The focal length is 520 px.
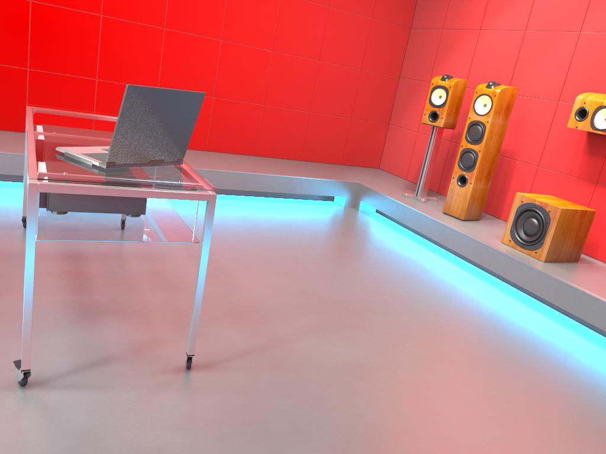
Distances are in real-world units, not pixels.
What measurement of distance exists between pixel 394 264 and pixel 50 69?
121 inches

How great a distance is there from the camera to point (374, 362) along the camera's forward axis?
2.22 metres

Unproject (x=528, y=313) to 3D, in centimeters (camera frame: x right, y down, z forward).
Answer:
(134, 51, 311)

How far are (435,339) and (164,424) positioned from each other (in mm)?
1415

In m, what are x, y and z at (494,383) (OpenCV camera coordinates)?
(0.82, 0.67, 2.24)

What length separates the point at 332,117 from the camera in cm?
540

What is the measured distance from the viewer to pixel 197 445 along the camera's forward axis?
5.12ft

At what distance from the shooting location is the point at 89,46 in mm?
4206

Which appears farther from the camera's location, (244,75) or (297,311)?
(244,75)

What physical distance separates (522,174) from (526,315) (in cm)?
154

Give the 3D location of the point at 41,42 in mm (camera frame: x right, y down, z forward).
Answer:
(-2015, -1427, 4048)

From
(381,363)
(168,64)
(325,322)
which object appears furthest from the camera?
(168,64)

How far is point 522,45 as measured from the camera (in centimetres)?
423

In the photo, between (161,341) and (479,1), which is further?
(479,1)

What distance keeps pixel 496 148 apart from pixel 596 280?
1273 millimetres

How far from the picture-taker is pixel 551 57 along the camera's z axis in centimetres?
400

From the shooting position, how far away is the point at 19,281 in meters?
2.33

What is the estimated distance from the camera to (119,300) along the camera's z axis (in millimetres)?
2332

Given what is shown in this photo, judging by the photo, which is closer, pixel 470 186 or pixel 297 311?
pixel 297 311

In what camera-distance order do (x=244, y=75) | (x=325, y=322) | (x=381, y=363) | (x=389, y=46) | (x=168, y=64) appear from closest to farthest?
(x=381, y=363)
(x=325, y=322)
(x=168, y=64)
(x=244, y=75)
(x=389, y=46)

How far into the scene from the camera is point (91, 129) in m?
2.36

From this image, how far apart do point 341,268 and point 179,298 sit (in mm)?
1153

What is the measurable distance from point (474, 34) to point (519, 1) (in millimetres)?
495
